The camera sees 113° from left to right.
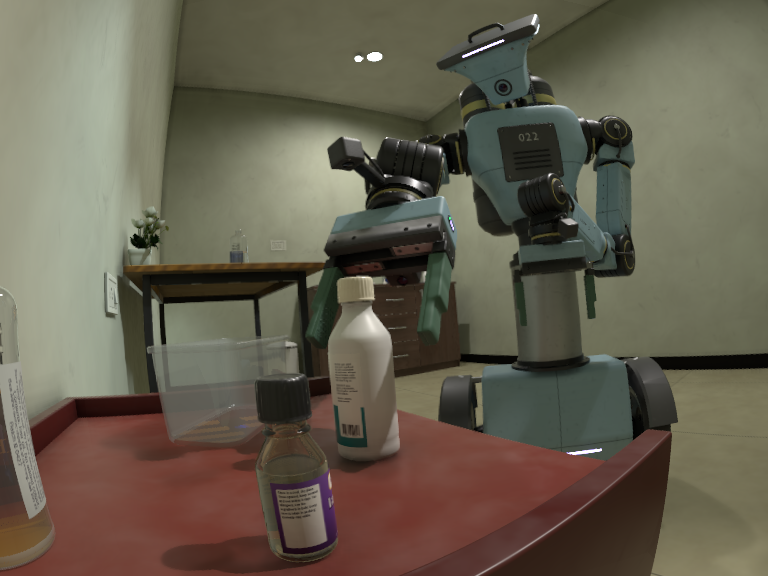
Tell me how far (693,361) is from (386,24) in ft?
10.477

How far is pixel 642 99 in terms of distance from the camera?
6.697ft

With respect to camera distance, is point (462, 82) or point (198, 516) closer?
point (198, 516)

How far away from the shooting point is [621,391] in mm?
733

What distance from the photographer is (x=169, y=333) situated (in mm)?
2740

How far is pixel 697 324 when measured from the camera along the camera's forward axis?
1854 mm

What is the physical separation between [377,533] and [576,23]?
137.97 inches

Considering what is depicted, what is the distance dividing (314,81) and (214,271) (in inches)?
114.24

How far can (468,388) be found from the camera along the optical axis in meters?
0.858

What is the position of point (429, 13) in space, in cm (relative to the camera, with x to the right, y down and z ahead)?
(34.1, -205.7, 241.7)

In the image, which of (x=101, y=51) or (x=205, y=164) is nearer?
(x=101, y=51)

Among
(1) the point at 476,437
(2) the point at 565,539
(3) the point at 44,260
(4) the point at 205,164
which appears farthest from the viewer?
(4) the point at 205,164

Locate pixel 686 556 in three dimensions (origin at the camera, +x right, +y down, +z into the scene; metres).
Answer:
(0.576, 0.511, 0.458)

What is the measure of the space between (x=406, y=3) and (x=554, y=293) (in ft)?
8.373

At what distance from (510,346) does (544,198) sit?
2910 millimetres

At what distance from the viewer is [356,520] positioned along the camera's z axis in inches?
6.99

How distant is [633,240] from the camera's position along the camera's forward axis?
2.250m

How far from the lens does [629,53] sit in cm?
204.4

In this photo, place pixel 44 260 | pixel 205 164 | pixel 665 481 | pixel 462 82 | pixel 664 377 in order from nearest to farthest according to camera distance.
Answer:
pixel 665 481
pixel 44 260
pixel 664 377
pixel 205 164
pixel 462 82

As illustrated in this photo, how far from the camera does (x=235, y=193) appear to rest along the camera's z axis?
10.220 feet

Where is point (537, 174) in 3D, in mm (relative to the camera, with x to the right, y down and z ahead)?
(349, -258, 818)

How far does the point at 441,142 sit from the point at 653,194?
2018 millimetres

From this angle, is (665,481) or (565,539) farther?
(665,481)
